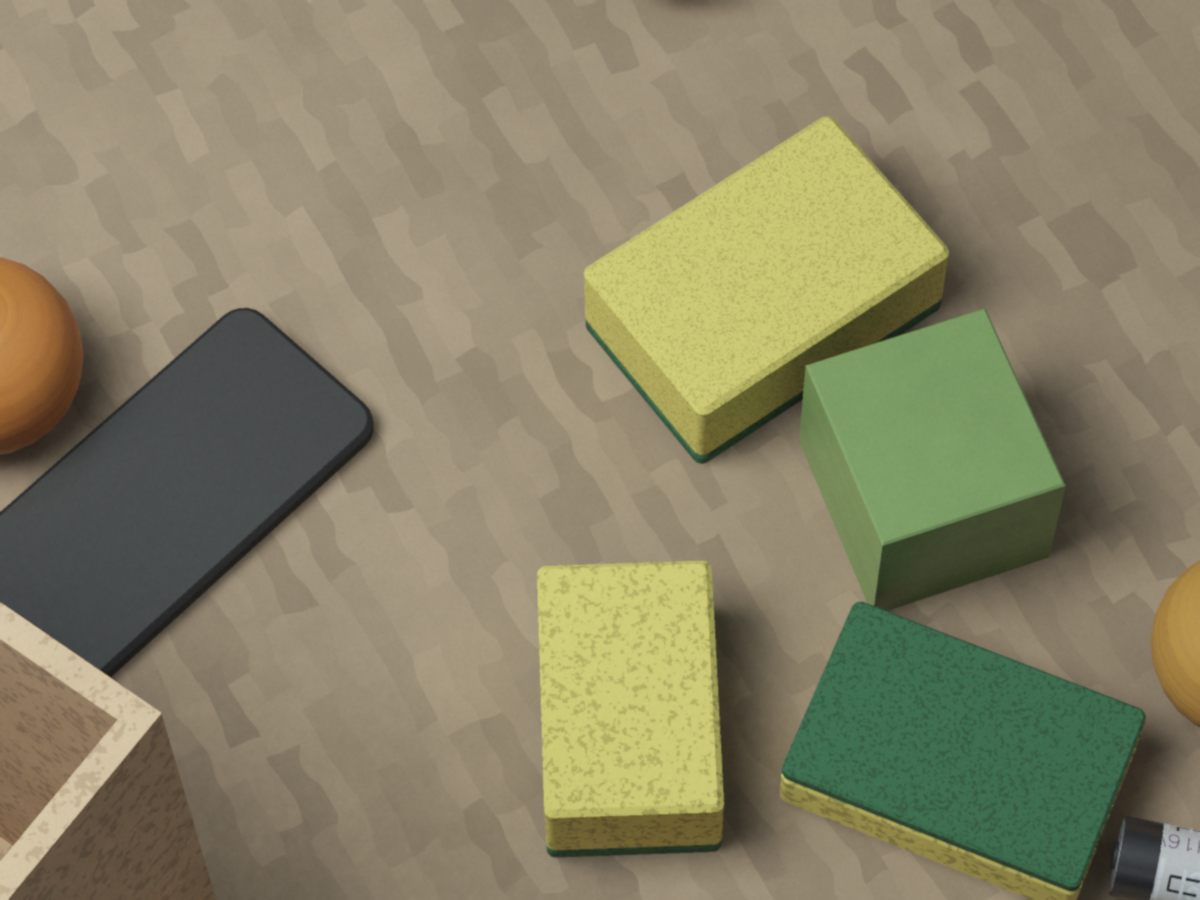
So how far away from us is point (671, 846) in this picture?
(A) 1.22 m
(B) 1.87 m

(A) 1.22 m

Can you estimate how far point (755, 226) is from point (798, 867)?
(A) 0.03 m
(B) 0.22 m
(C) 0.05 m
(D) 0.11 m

(B) 0.22 m

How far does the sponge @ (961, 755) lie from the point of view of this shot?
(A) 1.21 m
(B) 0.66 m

(A) 1.21 m

